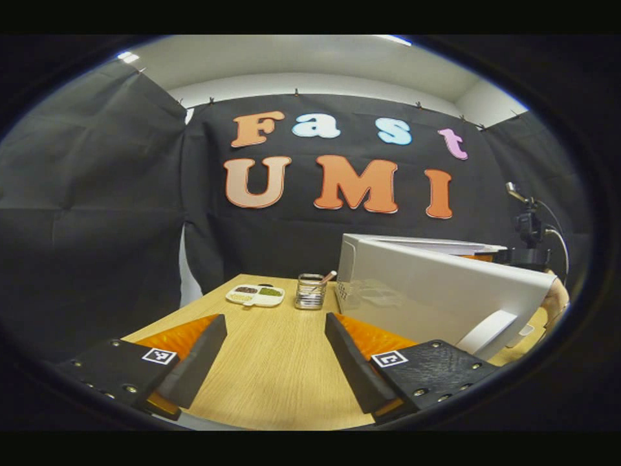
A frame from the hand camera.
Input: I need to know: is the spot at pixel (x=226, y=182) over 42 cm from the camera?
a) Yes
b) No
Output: a) Yes
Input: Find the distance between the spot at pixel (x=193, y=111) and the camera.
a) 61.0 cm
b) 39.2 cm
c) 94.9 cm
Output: c) 94.9 cm
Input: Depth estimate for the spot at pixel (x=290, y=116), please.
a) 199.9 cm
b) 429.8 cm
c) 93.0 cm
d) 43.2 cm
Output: c) 93.0 cm
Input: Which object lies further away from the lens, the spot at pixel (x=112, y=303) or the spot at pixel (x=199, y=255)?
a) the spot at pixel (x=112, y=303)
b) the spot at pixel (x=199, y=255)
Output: b) the spot at pixel (x=199, y=255)
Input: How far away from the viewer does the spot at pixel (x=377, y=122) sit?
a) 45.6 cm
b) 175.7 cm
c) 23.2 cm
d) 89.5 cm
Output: d) 89.5 cm
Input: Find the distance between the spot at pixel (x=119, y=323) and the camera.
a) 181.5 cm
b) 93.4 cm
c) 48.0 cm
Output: c) 48.0 cm
